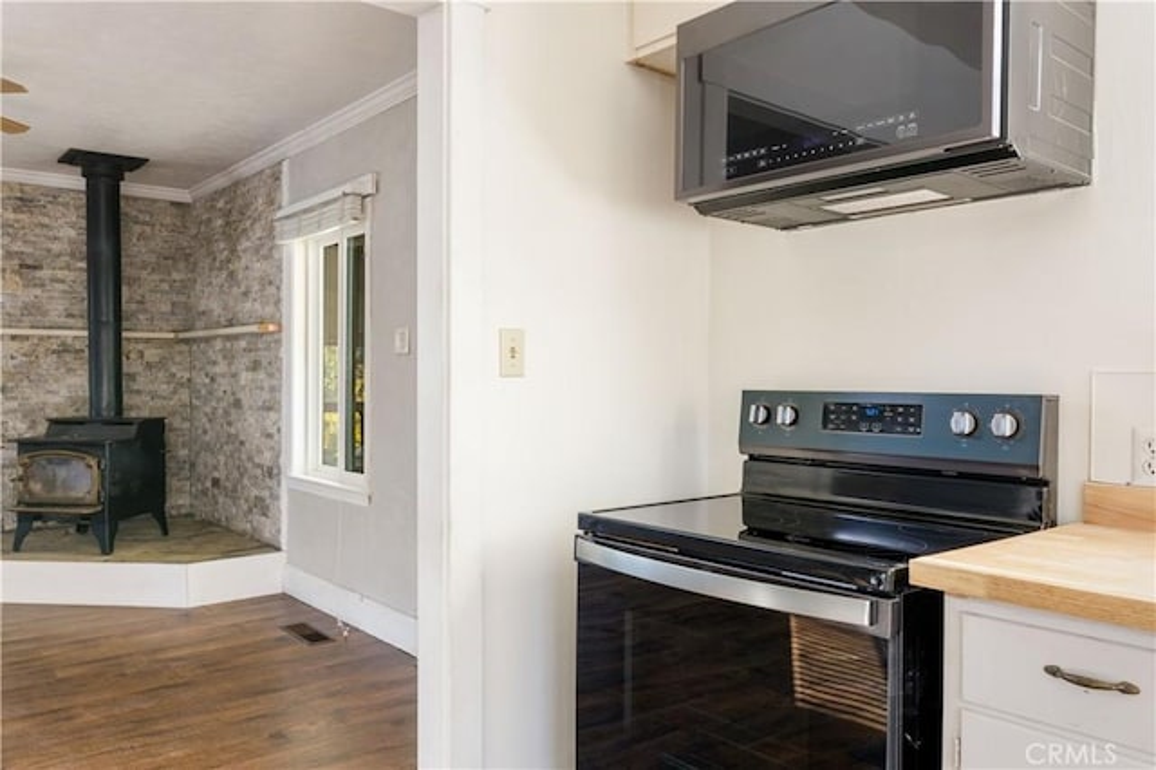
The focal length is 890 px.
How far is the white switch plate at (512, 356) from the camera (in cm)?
194.6
